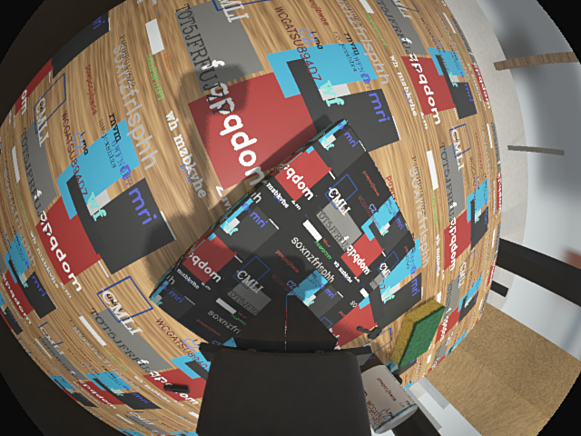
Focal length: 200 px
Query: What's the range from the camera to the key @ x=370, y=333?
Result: Its depth is about 23.5 centimetres.
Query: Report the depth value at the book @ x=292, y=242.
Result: I'd estimate 14.3 centimetres.
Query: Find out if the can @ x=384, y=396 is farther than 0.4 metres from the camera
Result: No.
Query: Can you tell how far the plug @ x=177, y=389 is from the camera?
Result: Depth: 17.6 centimetres.
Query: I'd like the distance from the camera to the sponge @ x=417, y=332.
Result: Around 22.9 centimetres.
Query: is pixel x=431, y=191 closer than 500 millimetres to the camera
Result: Yes.
